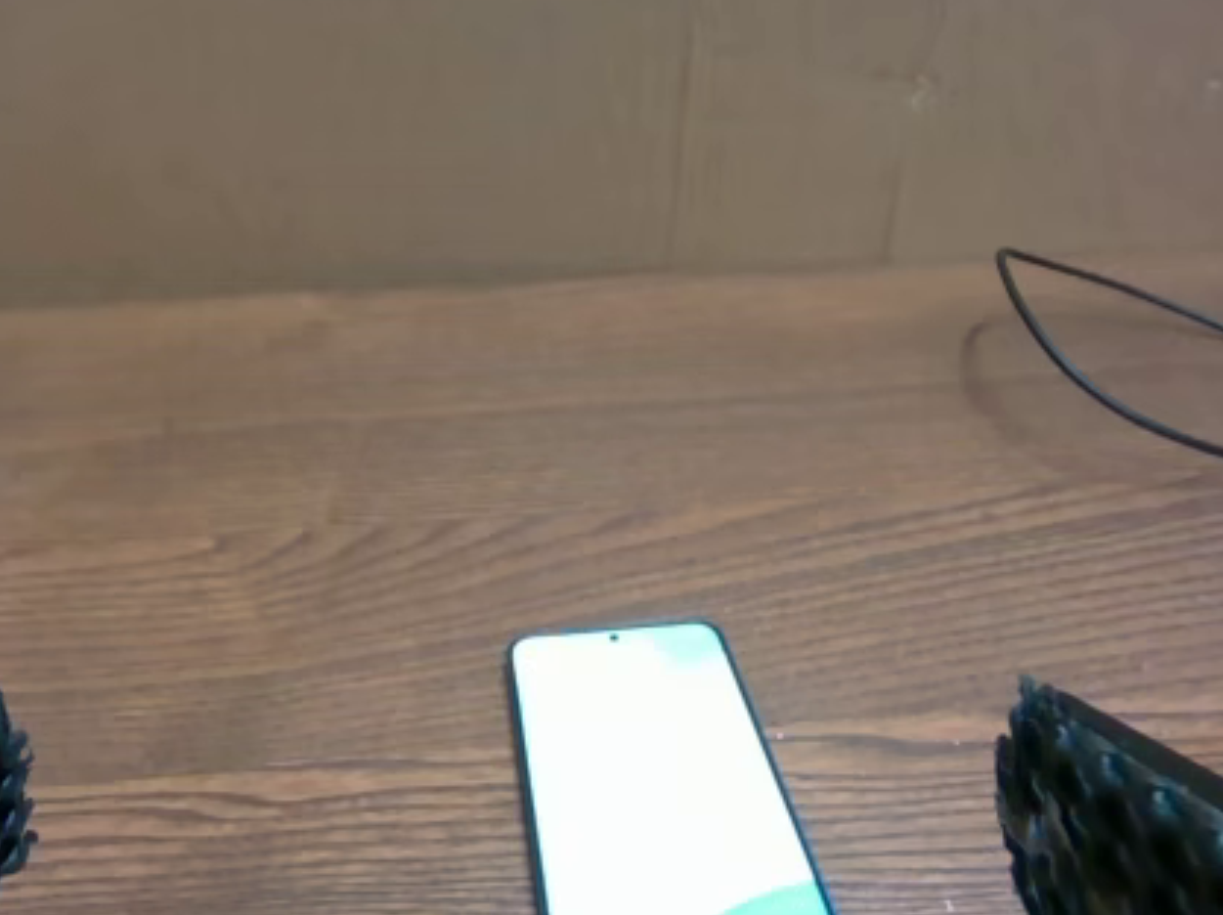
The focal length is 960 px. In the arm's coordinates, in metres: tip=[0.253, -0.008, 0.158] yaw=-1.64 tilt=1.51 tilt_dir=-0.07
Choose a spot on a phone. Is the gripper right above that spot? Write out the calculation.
Phone: pixel (670, 849)
Where the gripper would land: below the image
Gap right in the image ≈ 0.048 m
Gap up in the image ≈ 0.102 m
Image right, in the arm's axes = (cos(yaw), sin(yaw)) = (cos(-1.64), sin(-1.64)) = (-0.069, -0.998)
Image up, in the arm's axes = (-sin(yaw), cos(yaw)) = (0.998, -0.069)
Move = gap right × image right + gap up × image up = 0.048 × (-0.069, -0.998) + 0.102 × (0.998, -0.069) = (0.098, -0.055) m
New position = tip + move = (0.253, -0.008) + (0.098, -0.055) = (0.351, -0.063) m
Length of the move = √(0.098² + (-0.055)²) = 0.112 m
Lined up (within 0.02 m)? 0.112 ≥ 0.02, so no
